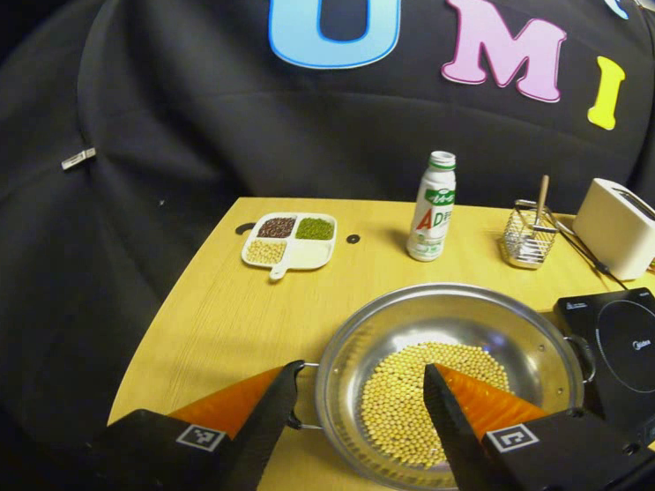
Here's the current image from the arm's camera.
Please compute the straight-line distance between the point at column 313, row 92 and the steel pot at column 453, row 327. A rough figure will do. Reply in plain English. Answer: A straight line from the point at column 313, row 92 to the steel pot at column 453, row 327 would be 59 centimetres long.
Which is further into the scene, the point at column 433, row 142 or the steel pot at column 453, row 327? Reply in plain English. Answer: Between the point at column 433, row 142 and the steel pot at column 453, row 327, the one lying at greater depth is the point at column 433, row 142.
i need the depth for the point at column 363, row 436
A rough figure will do. Reply in plain English. Answer: The range from the camera to the point at column 363, row 436 is 22 centimetres.
Would the point at column 437, row 229 be farther from the viewpoint than the point at column 442, row 396? Answer: yes
